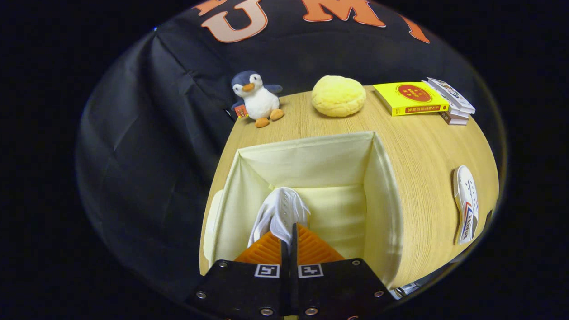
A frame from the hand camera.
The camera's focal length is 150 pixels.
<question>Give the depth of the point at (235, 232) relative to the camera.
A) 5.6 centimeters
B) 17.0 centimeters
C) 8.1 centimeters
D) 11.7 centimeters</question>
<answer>B</answer>
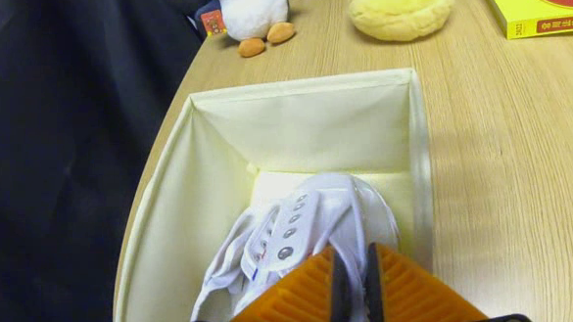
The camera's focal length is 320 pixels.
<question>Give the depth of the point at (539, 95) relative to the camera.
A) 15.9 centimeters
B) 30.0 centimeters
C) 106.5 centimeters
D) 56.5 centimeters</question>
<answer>B</answer>
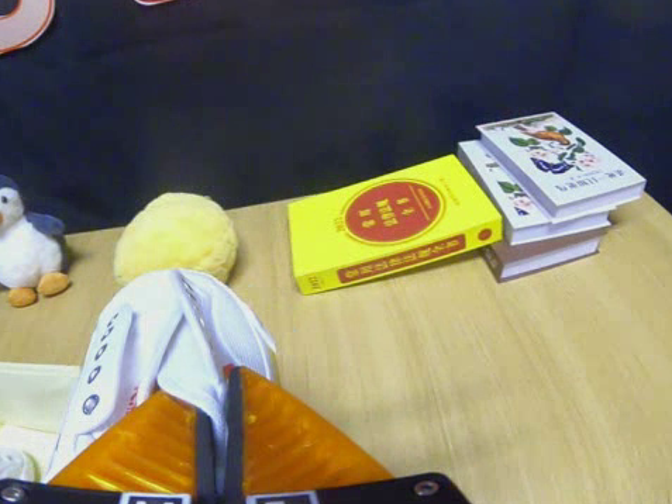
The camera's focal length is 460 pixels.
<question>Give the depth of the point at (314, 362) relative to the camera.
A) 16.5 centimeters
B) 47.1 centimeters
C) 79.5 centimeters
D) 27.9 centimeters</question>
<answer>B</answer>
